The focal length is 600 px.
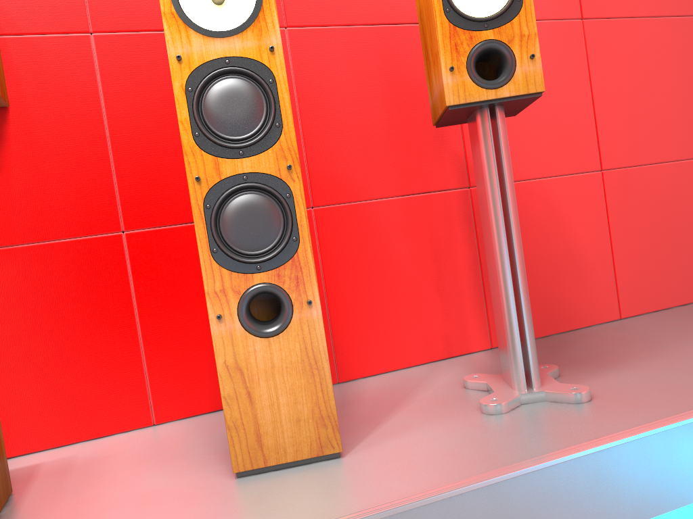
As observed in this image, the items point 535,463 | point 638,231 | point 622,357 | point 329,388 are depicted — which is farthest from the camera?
point 638,231

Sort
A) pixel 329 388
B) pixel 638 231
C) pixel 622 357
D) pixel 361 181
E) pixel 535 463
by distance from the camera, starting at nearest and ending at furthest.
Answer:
pixel 535 463 < pixel 329 388 < pixel 622 357 < pixel 361 181 < pixel 638 231

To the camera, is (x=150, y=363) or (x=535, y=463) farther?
(x=150, y=363)

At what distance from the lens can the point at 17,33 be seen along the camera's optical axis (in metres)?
1.44

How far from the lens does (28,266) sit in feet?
4.73

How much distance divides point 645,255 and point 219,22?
63.8 inches

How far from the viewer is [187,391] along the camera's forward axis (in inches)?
61.3

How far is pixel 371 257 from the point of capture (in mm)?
1723

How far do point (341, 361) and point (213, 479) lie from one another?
2.09 feet

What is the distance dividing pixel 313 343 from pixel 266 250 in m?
0.19

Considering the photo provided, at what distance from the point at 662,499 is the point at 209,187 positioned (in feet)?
3.17

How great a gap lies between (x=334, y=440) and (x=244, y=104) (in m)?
0.64

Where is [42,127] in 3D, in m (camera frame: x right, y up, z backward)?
(-0.74, 0.32, -1.46)

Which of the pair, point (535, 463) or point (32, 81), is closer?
point (535, 463)

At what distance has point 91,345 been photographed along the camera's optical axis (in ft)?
4.87

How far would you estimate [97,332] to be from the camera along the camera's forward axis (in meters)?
1.49

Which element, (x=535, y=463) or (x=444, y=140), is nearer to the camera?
(x=535, y=463)

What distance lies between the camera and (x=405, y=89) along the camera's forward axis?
69.3 inches

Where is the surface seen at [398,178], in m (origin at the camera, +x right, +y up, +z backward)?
(0.15, 0.24, -1.75)

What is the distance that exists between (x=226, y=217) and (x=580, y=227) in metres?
1.32

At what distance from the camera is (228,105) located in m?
1.07

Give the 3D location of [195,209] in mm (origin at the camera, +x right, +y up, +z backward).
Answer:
(-270, 90, -1070)

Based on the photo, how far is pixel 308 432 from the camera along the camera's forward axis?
111 cm
